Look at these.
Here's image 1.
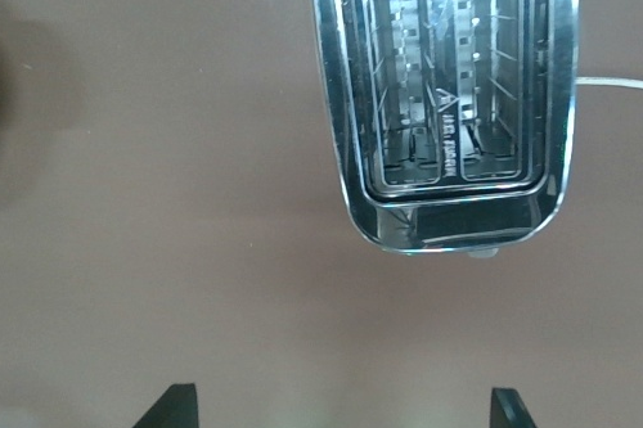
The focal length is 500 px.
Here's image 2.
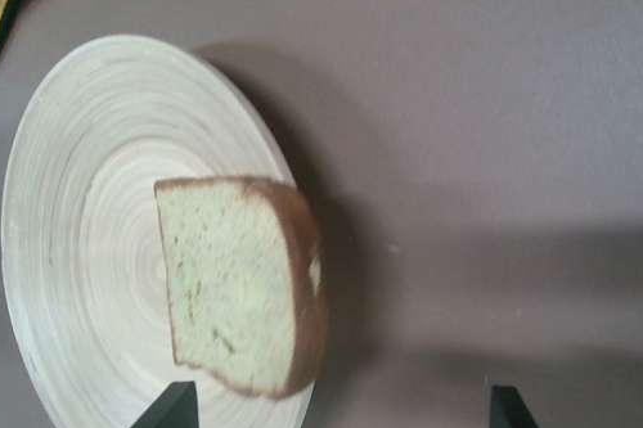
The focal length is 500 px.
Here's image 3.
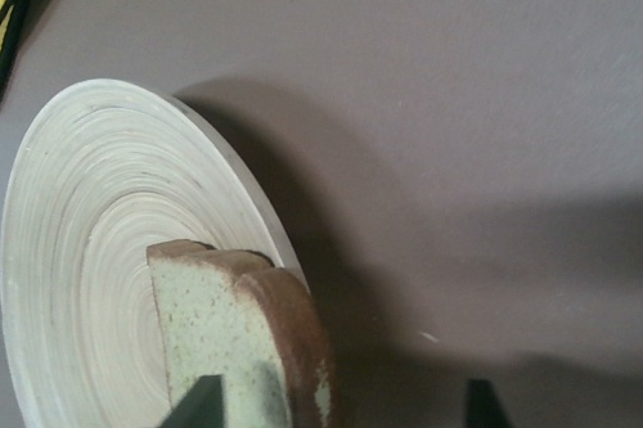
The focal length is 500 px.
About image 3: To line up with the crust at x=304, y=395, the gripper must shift left.
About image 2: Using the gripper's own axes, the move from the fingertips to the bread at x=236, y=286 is 0.061 m left, 0.016 m up and 0.089 m forward.
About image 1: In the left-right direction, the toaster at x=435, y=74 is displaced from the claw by 0.045 m right.
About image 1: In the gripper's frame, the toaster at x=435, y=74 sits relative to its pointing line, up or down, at 0.130 m up.
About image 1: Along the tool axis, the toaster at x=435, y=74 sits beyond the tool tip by 0.152 m.
